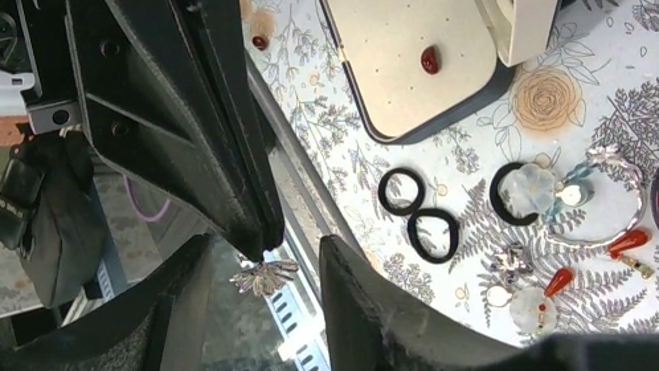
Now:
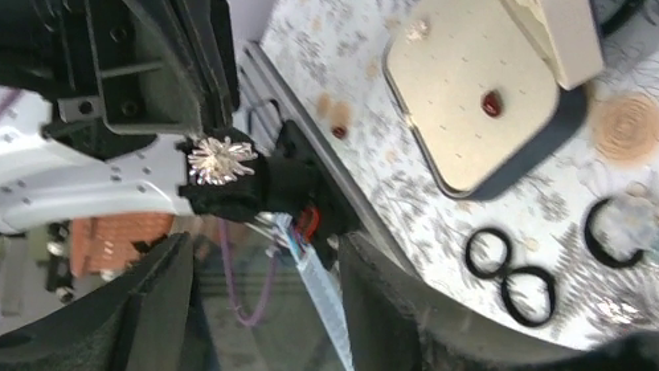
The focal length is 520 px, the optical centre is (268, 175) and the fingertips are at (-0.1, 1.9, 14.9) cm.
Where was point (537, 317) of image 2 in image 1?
[438, 253]
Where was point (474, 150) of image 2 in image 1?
[405, 100]
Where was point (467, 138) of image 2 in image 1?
[400, 87]
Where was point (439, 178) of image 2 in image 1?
[367, 120]
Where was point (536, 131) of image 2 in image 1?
[468, 96]
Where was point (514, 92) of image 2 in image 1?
[453, 52]
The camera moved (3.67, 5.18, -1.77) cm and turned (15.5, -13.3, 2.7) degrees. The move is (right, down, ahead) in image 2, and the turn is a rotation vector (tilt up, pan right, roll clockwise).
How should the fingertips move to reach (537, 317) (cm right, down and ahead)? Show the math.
In image 1: (438, 253)
Lens distortion: small
With the camera's turn undone = (438, 253) rotated by (-15.5, 13.3, -2.7) degrees = (617, 414)
Disparity in y = 414 − 317 = 97 px
Pixels from centre = 414 − 175 = 239 px
Depth = (focal length × move down − pixels from centre × move ahead) / disparity = (520 × 5.18 − 239 × (-1.77)) / 97 = (2693.6 − (-423.03)) / 97 = 3116.63 / 97 = 32.1 cm
Right of the camera ≈ 16.9 cm
Down from the camera ≈ 8.8 cm
Offset = (right, down, depth) − fingertips = (16.9, 8.8, 32.1) − (-0.1, 1.9, 14.9) = (17.0, 6.9, 17.2) cm
Would the fingertips close on that exact spot? no
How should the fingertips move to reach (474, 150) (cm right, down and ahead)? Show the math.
In image 1: (405, 100)
Lens distortion: small
With the camera's turn undone = (405, 100) rotated by (-15.5, 13.3, -2.7) degrees = (544, 232)
Disparity in y = 232 − 150 = 82 px
Pixels from centre = 232 − 175 = 57 px
Depth = (focal length × move down − pixels from centre × move ahead) / disparity = (520 × 5.18 − 57 × (-1.77)) / 82 = (2693.6 − (-100.89)) / 82 = 2794.49 / 82 = 34.1 cm
Right of the camera = (x − centre x) × depth / focal length = (474 − 268) × 34.1 / 520 = 13.5 cm
Down from the camera = (y − centre y) × depth / focal length = (150 − 175) × 34.1 / 520 = -1.6 cm
Offset = (right, down, depth) − fingertips = (13.5, -1.6, 34.1) − (-0.1, 1.9, 14.9) = (13.6, -3.5, 19.2) cm
Would the fingertips close on that exact spot? no
